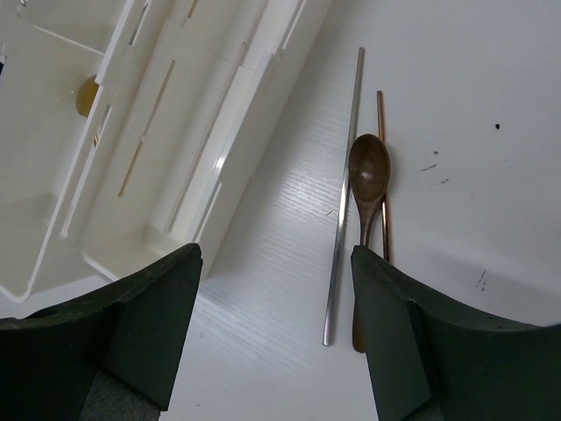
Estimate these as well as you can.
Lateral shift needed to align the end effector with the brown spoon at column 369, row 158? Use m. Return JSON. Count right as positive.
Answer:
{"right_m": 0.063}
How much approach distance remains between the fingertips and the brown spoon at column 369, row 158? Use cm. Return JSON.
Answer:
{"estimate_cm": 10.5}
